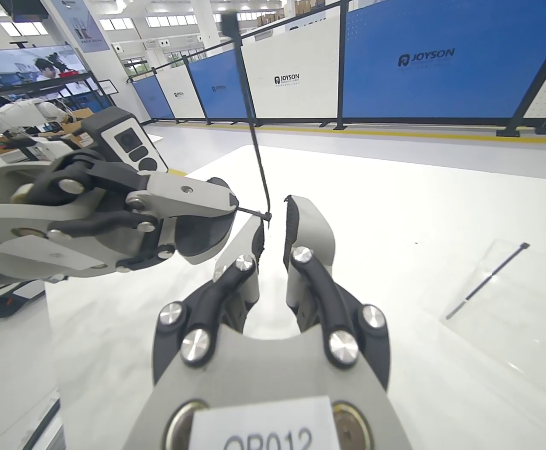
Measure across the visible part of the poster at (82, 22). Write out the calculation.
Actual size ≈ 46.2 cm
Opposite edges: (70, 30), (92, 17)
Apparent size = √((92 - 70)² + (30 - 17)²) = 26 px
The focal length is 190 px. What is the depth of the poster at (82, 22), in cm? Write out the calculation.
Depth = focal length × actual size / apparent size = 190 × 46.2 / 26 = 337.6 cm
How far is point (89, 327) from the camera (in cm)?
23.0
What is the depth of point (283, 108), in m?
2.55
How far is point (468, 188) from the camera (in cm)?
30.0
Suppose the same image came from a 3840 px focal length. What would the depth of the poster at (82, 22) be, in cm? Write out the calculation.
Depth = focal length × actual size / apparent size = 3840 × 46.2 / 26 = 6823.4 cm
